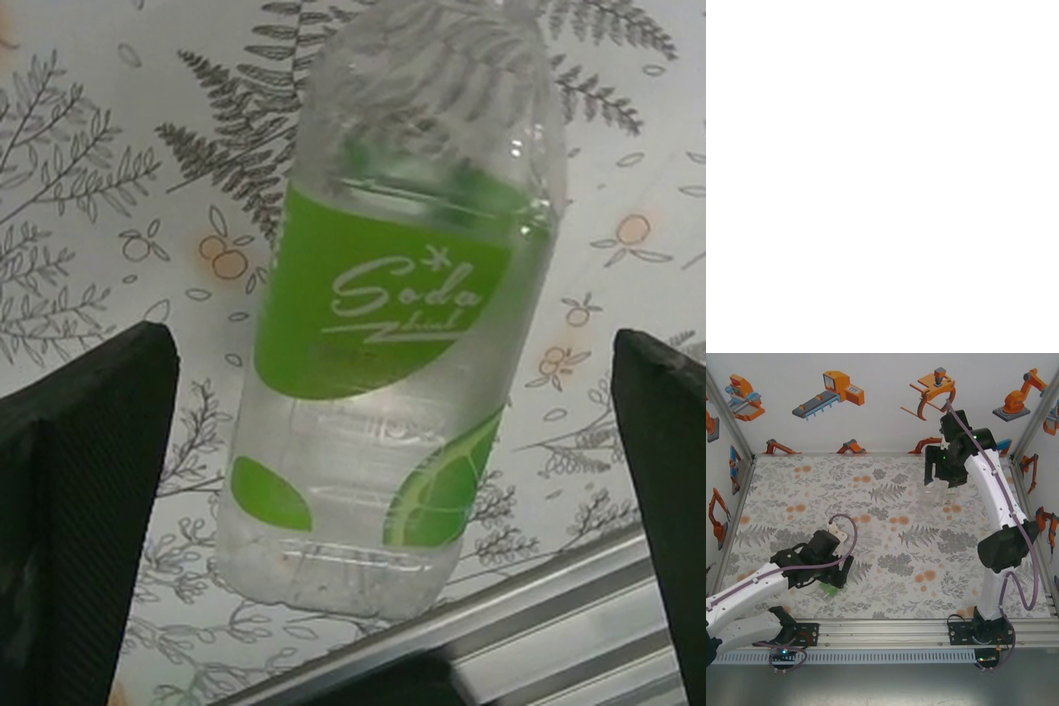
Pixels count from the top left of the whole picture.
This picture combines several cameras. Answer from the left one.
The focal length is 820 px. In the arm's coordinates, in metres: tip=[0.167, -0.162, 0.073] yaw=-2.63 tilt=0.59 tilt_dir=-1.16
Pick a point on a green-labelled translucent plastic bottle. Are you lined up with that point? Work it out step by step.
Green-labelled translucent plastic bottle: at (392, 300)
Spot straight below the gripper: (388, 326)
Offset right in the picture ≈ 0.001 m
Offset up in the picture ≈ 0.005 m
Picture right, in the arm's axes = (cos(yaw), sin(yaw)) = (cos(-2.63), sin(-2.63)) = (-0.872, -0.490)
Picture up, in the arm's axes = (-sin(yaw), cos(yaw)) = (0.490, -0.872)
Move = offset right * picture right + offset up * picture up = 0.001 * (-0.872, -0.490) + 0.005 * (0.490, -0.872) = (0.002, -0.005) m
Target = tip + move = (0.167, -0.162) + (0.002, -0.005) = (0.169, -0.167) m
Distance to move = sqrt(0.002^2 + (-0.005)^2) = 0.005 m
Lined up (within 0.02 m)? 0.005 < 0.02, so yes
